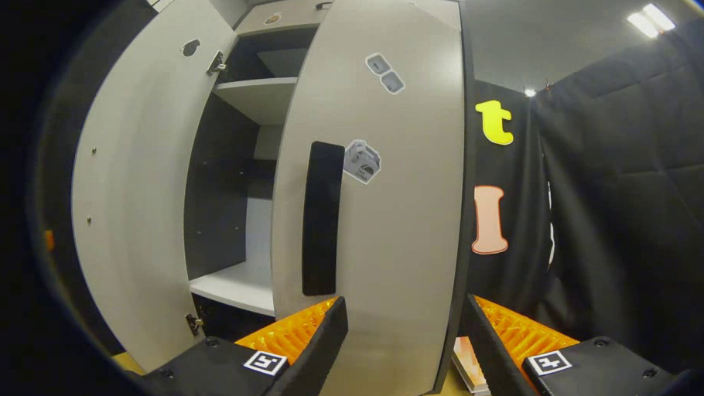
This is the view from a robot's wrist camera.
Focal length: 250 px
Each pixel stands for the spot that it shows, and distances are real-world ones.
Straight-line distance, the spot at column 555, row 251 to the spot at column 611, row 237: 31.4 centimeters.
The spot at column 414, row 273 is at a depth of 31.0 centimeters.
Measured from the camera, the spot at column 237, row 302 is 38.0 centimeters away.
Of the spot at column 427, row 45 and the spot at column 216, row 288, the one with the larger depth is the spot at column 216, row 288.
Out of the spot at column 555, row 251 and the spot at column 611, row 237, closest to the camera is the spot at column 611, row 237.
In camera coordinates, the spot at column 394, row 323 has a depth of 30.5 centimeters.
The 3D distance between the spot at column 394, row 323 and the spot at column 427, row 45 comes to 49.7 centimeters.
